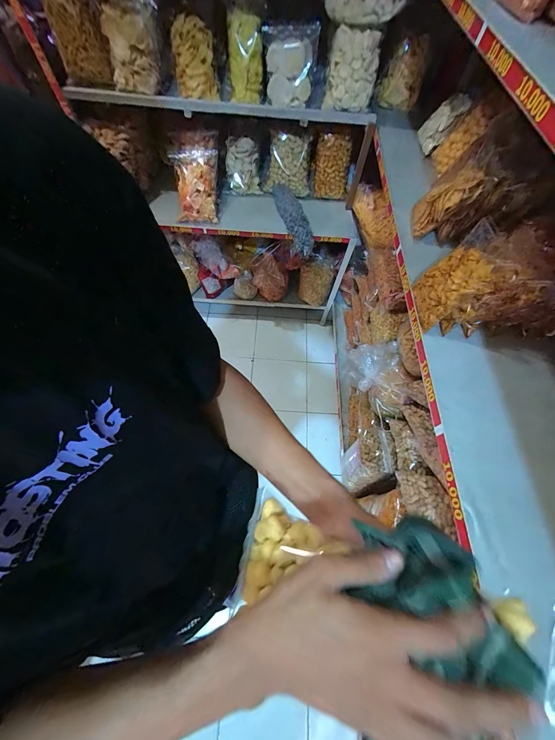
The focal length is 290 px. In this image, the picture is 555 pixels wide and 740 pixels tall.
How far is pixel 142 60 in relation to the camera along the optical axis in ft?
2.883

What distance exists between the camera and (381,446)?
905mm

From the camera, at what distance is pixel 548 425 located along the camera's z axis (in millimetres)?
537

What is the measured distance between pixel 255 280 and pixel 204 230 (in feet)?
1.138

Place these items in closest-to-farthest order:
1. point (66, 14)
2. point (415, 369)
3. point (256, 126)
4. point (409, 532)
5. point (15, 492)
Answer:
point (15, 492)
point (409, 532)
point (415, 369)
point (66, 14)
point (256, 126)

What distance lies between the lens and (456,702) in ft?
0.573

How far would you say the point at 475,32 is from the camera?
1.666 feet

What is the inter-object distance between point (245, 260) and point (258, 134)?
0.535m

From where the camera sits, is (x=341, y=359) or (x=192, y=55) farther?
(x=341, y=359)

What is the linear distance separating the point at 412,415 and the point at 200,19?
135.3 centimetres

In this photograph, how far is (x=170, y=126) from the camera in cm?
111.4

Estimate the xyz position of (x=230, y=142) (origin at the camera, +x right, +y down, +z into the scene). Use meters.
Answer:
(-0.195, -0.933, 1.181)

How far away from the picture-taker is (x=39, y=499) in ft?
0.630

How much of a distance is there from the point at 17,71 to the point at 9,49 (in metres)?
0.046

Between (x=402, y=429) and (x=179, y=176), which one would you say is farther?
(x=179, y=176)

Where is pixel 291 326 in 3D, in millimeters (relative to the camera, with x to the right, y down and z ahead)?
(84, -256, 1687)

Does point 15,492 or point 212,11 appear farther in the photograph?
point 212,11

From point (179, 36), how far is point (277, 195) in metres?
0.533

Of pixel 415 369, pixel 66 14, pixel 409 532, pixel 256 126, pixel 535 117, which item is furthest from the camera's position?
pixel 256 126

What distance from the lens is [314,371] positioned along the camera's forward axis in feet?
5.333

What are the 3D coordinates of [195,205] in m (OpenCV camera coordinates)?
(-0.325, -0.651, 1.140)

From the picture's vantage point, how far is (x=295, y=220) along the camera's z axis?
1.121 meters

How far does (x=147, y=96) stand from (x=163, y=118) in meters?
0.140
